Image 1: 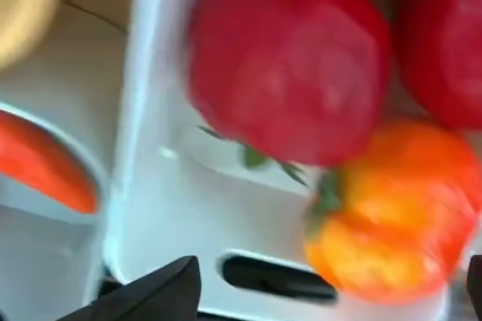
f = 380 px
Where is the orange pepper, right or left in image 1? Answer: right
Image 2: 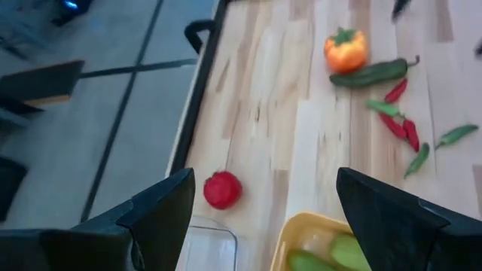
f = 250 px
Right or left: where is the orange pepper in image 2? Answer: right
